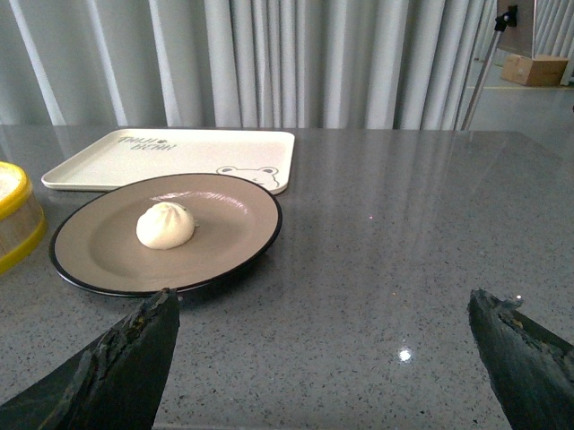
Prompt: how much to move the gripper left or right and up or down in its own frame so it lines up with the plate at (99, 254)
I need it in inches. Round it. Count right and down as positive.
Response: -7, 5

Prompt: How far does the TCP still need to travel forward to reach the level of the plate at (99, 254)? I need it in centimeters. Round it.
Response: 20

